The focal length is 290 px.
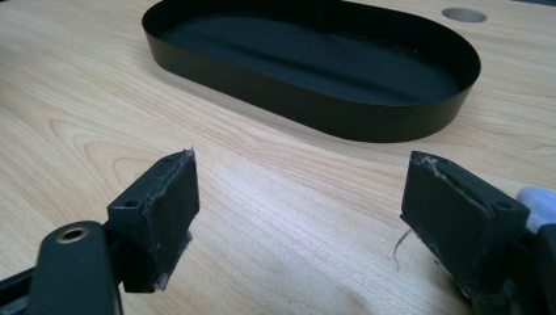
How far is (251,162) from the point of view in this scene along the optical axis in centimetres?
17.6

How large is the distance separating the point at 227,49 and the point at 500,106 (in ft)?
0.778

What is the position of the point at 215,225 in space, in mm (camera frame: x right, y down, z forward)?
(-31, 35, 145)

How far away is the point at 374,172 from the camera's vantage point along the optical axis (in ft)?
0.552

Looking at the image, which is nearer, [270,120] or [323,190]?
[323,190]

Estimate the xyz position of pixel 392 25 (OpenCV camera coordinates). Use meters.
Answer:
(0.109, -0.124, 0.268)

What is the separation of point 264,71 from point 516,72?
22.0 centimetres

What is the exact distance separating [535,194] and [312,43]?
0.740ft

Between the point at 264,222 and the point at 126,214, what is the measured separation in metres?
0.088

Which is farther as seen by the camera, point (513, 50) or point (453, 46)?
point (513, 50)

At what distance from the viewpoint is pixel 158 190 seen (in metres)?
0.073

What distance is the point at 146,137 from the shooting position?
19.3 cm

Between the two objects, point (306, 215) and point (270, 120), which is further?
point (270, 120)

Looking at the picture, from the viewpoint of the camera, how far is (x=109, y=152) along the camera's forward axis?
0.183 metres

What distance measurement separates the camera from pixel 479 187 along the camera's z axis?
0.069 m

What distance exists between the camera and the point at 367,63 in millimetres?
255

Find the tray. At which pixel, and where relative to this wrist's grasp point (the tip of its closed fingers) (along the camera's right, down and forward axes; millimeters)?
[315, 112], offset (16, -36, 74)

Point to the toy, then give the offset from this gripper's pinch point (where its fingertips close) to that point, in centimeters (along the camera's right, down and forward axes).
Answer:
[539,200], offset (9.0, 1.0, -0.6)

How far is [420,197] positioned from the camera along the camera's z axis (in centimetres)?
8.5
